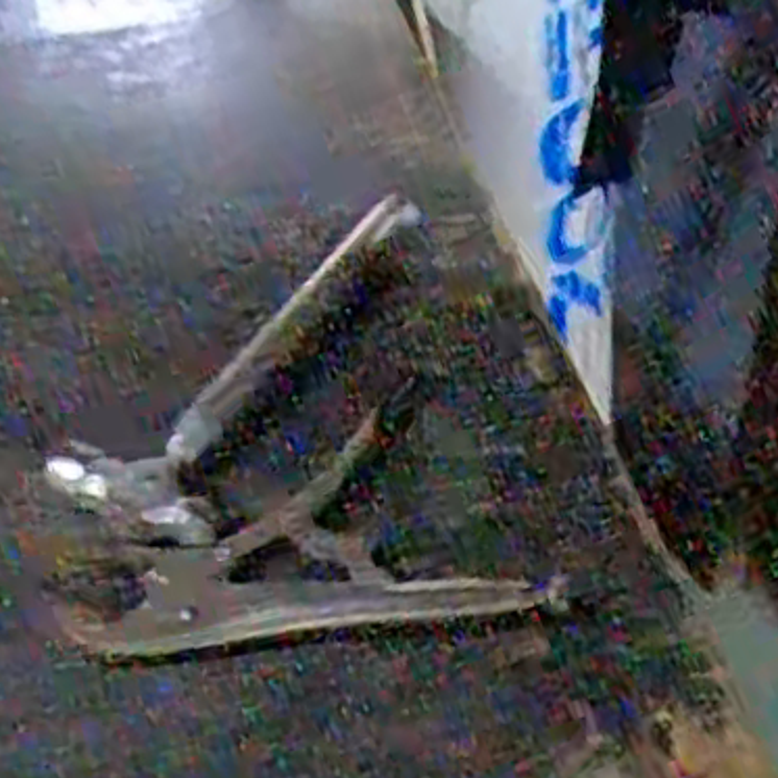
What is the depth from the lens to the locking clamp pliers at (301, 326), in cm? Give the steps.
Edge pixels: (411, 203), (67, 637)
Actual span across the view ≈ 27.2 cm
Span in the image = √((411 − 67)² + (637 − 203)²) = 554 px
Focal length ≈ 1250 px
Distance = focal length × actual span ÷ span in the image = 1250 × 27.2 ÷ 554 = 61.4 cm
